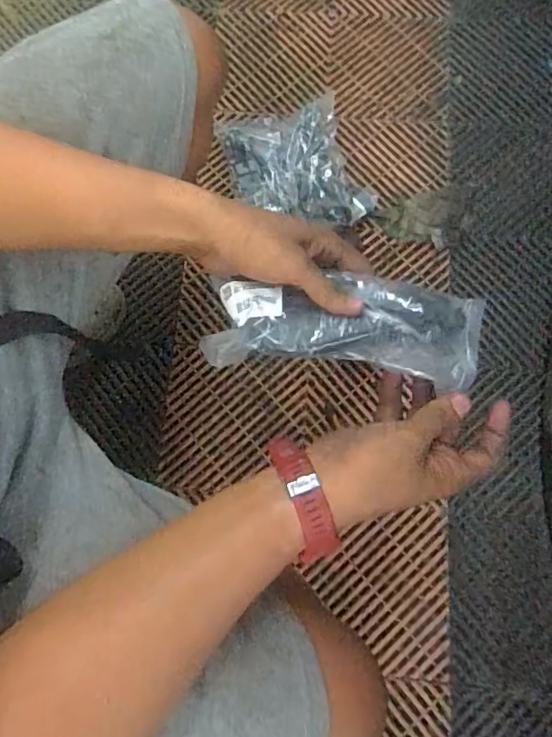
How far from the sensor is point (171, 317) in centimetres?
75.9

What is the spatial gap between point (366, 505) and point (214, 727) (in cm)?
16.2

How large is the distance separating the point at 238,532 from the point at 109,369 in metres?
0.480

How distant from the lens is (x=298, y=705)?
13.43 inches

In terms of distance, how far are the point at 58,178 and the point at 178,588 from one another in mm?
261

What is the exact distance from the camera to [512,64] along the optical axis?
80.6cm

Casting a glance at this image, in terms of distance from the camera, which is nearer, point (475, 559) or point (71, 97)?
point (71, 97)

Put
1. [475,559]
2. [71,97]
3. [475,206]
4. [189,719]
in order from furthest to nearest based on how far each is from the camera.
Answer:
[475,206]
[475,559]
[71,97]
[189,719]

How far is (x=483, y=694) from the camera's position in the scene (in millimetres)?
671

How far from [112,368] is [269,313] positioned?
437 millimetres

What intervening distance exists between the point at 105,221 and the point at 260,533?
22.9 cm

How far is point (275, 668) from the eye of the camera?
352 millimetres

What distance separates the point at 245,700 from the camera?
0.341 metres

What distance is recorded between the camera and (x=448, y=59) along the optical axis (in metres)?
0.817

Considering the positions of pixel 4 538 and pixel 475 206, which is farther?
pixel 475 206

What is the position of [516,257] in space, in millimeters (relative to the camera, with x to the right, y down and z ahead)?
(357, -167, 743)

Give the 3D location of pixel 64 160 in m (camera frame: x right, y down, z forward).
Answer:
(-0.136, -0.134, 0.315)

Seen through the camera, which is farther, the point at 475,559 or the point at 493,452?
the point at 475,559

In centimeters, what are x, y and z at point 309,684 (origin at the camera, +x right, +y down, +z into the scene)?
(2.1, 20.0, 34.8)

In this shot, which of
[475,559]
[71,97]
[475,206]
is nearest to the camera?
[71,97]

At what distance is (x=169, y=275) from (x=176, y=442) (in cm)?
25.1

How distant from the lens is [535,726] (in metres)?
0.653

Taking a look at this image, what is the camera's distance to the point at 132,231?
349mm
